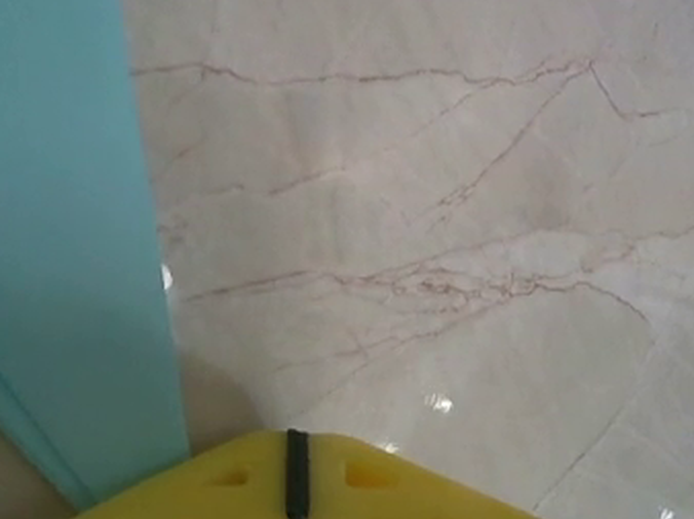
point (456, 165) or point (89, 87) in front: point (89, 87)
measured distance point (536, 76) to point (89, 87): 7.5 cm
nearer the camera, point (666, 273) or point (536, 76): point (536, 76)
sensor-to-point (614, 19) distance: 13.7 cm
